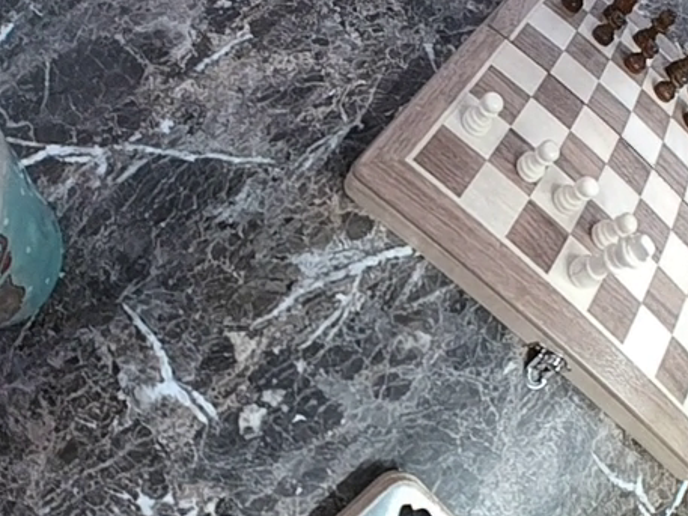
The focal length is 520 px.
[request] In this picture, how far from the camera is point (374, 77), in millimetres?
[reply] Maybe 298 mm.
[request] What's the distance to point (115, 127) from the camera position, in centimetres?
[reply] 25.9 cm.
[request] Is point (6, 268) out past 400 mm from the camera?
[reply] no
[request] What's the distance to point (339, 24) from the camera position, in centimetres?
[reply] The depth is 30.5 cm.
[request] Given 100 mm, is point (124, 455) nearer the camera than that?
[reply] no
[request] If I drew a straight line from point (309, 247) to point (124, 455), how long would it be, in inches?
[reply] It comes to 5.4 in.
